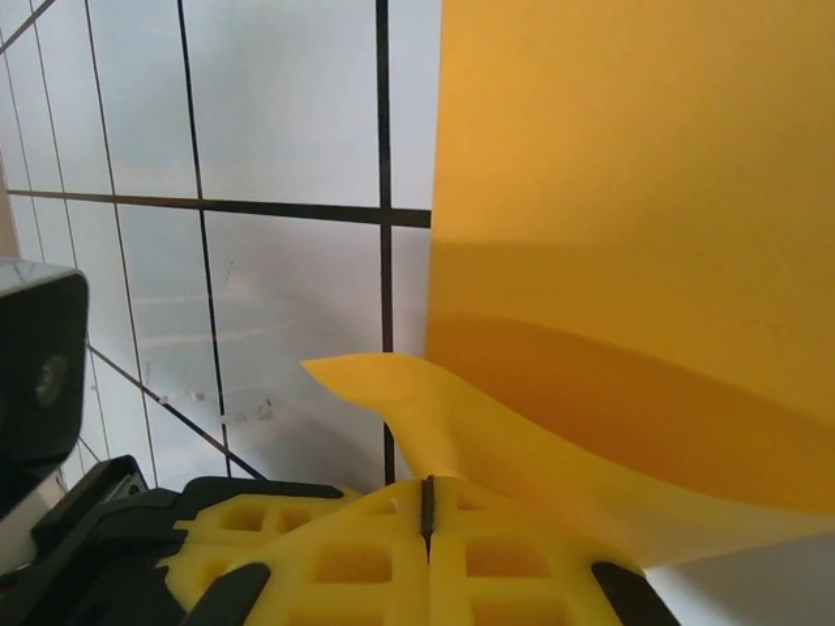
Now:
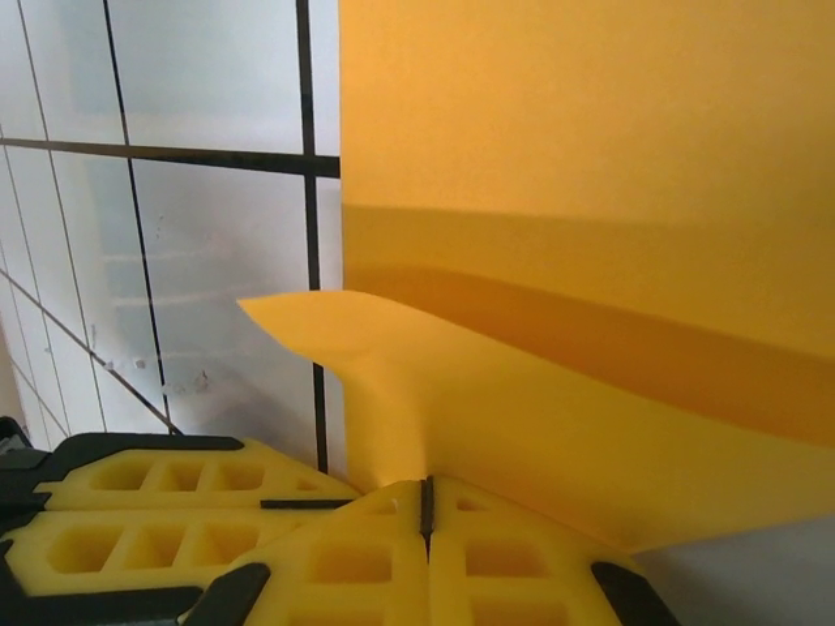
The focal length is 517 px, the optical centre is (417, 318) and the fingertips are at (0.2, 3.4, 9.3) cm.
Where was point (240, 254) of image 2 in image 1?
[312, 295]
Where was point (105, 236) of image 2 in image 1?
[167, 281]
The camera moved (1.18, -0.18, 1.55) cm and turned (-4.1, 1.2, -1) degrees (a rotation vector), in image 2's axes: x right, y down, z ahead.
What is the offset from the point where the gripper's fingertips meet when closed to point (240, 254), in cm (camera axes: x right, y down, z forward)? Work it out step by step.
Match in image 1: (312, 295)
Lens distortion: small
With the camera's turn undone = (312, 295) rotated by (4.1, -1.2, 1) degrees = (301, 256)
Disparity in x = 301 − 240 = 61 px
Pixels from centre = 301 − 417 = -116 px
Depth = (focal length × move right − pixels from centre × move ahead) ÷ disparity = (517 × 1.18 − (-116) × 1.55) ÷ 61 = (610.06 − (-179.8)) ÷ 61 = 789.86 ÷ 61 = 12.9 cm
Right of the camera = (x − centre x) × depth ÷ focal length = (240 − 417) × 12.9 ÷ 517 = -4.4 cm
Down from the camera = (y − centre y) × depth ÷ focal length = (254 − 318) × 12.9 ÷ 517 = -1.6 cm
From the fingertips = (right, down, depth) − fingertips = (-4.4, -1.6, 12.9) − (0.2, 3.4, 9.3) = (-4.6, -5.0, 3.6) cm
Between the fingers? no
